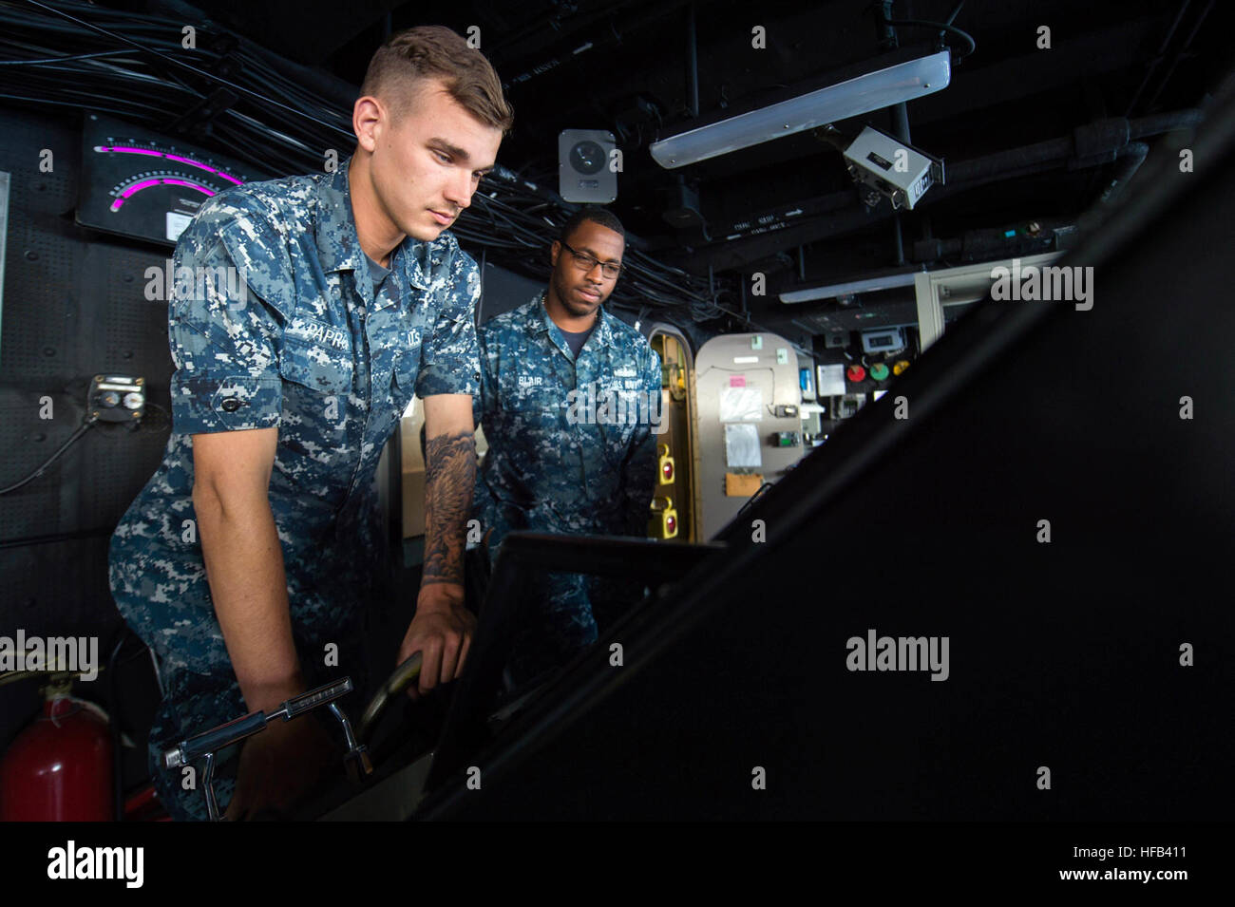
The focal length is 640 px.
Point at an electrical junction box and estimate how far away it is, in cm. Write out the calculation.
Position in the image: (892, 167)
Edges: (848, 147), (931, 185)
Size in the image = √((931 - 848)² + (185 - 147)²) = 91 px
Physical size ≈ 22.8 cm
Depth = focal length × physical size / size in the image = 640 × 22.8 / 91 = 160.4 cm
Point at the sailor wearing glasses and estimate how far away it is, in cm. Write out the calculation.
Position in the image: (566, 433)
Edges: (555, 667), (584, 207)
Size in the image = √((584 - 555)² + (667 - 207)²) = 461 px
Physical size ≈ 110.4 cm
Depth = focal length × physical size / size in the image = 640 × 110.4 / 461 = 153.3 cm
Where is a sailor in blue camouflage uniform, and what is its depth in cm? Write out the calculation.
Position in the image: (308, 387)
Edges: (165, 800), (444, 28)
Size in the image = √((444 - 165)² + (800 - 28)²) = 821 px
Physical size ≈ 112.5 cm
Depth = focal length × physical size / size in the image = 640 × 112.5 / 821 = 87.7 cm
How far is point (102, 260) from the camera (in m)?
1.160
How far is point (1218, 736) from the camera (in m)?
0.389
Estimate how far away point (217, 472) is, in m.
0.721
